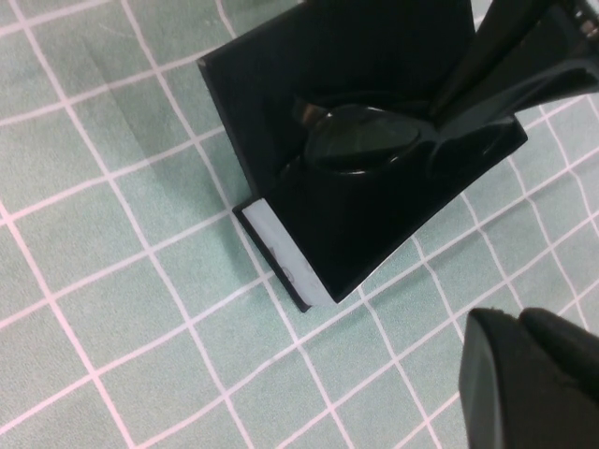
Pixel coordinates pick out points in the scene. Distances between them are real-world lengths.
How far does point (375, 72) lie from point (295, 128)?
0.052 metres

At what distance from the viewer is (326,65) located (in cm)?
25.2

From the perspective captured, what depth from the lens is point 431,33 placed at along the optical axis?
291mm

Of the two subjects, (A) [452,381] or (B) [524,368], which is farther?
(A) [452,381]

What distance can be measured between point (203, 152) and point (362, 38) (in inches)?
3.71

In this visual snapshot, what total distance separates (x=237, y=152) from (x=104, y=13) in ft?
0.338

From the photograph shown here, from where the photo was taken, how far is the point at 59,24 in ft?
0.870

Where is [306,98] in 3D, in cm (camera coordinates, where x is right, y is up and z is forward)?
(0.5, 5.9, 25.0)

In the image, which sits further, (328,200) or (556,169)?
(556,169)

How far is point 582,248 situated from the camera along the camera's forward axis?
387 millimetres

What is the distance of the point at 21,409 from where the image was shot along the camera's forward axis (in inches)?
9.31

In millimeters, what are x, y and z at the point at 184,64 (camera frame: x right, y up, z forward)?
(-56, 85, 287)

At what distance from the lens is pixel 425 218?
0.966 ft

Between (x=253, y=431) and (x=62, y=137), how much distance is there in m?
0.165

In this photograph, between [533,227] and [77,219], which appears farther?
[533,227]

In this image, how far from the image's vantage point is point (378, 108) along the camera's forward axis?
260mm

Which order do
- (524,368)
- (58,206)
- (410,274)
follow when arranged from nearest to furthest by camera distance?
(524,368)
(58,206)
(410,274)

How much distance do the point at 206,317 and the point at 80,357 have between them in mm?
58

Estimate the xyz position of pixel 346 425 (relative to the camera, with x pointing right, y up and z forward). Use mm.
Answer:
(27, -101, 296)

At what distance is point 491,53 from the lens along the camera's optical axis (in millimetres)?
233

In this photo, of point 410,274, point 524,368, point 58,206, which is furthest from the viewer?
point 410,274

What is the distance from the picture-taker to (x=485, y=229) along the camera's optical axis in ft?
1.160

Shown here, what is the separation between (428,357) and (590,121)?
216mm
